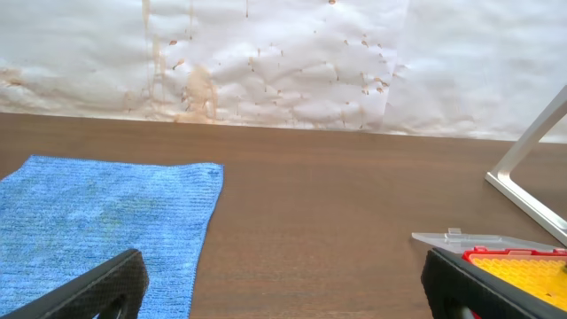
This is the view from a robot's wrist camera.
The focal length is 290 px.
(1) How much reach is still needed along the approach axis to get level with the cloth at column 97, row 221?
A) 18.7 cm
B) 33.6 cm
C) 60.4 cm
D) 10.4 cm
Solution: A) 18.7 cm
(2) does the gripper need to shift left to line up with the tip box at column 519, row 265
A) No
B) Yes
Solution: A) No
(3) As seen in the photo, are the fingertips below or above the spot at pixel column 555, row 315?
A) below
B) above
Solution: B) above
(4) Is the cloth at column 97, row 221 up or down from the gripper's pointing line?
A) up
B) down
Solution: B) down
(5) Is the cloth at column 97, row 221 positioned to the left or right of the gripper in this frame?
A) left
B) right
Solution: A) left
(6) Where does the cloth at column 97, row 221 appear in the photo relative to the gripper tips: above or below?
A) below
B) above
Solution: B) above
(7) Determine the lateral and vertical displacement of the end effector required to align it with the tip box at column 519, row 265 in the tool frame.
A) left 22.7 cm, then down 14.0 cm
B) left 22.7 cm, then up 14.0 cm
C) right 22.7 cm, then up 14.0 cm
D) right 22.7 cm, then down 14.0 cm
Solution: D) right 22.7 cm, then down 14.0 cm
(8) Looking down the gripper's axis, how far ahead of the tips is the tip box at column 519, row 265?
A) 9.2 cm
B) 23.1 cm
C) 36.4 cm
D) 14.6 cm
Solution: D) 14.6 cm
